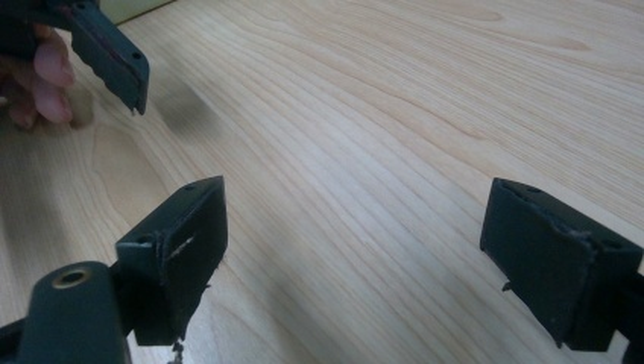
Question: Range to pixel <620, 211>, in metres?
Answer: About 0.122 m.

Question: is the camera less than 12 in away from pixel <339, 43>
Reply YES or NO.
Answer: YES.

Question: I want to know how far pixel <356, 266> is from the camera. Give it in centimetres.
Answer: About 12.1 cm.

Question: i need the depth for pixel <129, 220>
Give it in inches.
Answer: About 5.6 in.

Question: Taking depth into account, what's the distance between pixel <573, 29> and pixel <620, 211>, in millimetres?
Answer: About 124 mm.

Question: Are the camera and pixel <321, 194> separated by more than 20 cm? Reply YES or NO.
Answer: NO.

